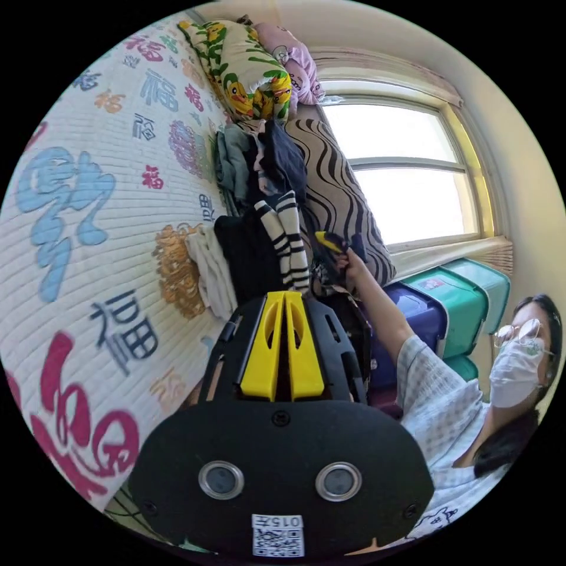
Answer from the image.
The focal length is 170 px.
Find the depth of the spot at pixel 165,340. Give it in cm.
17.9
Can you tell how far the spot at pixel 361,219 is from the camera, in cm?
67.4
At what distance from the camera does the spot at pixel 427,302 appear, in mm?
505
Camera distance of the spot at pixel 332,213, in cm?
67.0
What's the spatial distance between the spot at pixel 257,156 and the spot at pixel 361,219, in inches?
20.4
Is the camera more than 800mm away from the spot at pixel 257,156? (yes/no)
No
